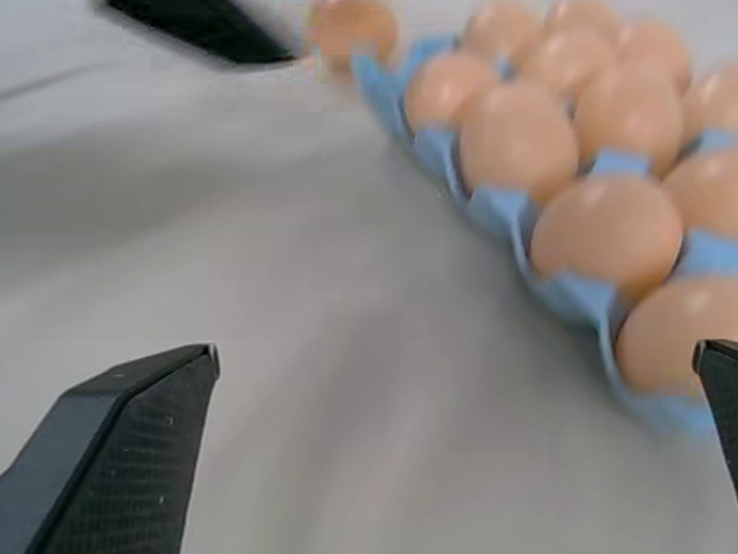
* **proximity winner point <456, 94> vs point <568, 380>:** point <568, 380>
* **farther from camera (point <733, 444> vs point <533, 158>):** point <533, 158>
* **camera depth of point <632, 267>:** 20.2cm
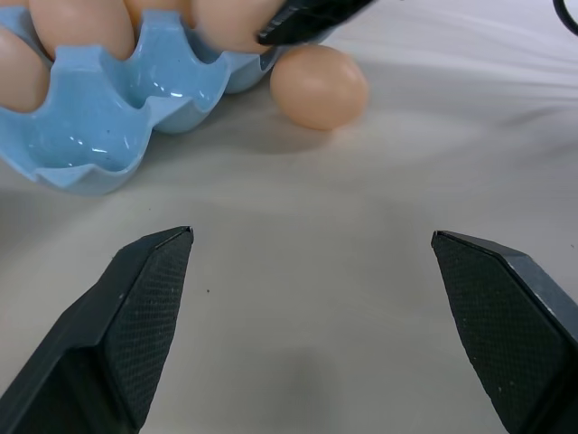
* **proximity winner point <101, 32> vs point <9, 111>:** point <9, 111>
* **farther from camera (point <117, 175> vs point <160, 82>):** point <160, 82>
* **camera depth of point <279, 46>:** 17.2cm
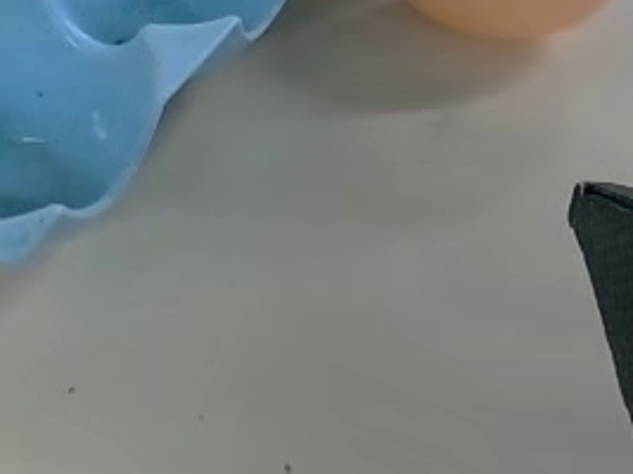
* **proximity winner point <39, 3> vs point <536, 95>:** point <39, 3>
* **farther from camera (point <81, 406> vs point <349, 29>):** point <349, 29>
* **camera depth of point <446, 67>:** 20.4cm
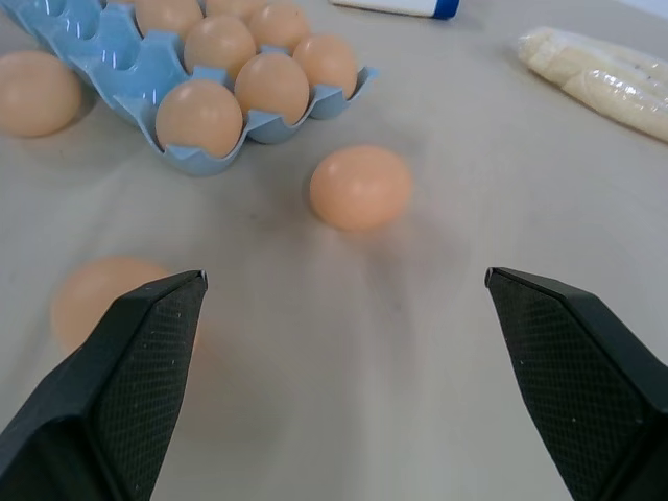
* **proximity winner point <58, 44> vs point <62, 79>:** point <62, 79>
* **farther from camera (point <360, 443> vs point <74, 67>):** point <74, 67>
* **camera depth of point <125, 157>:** 23.4cm
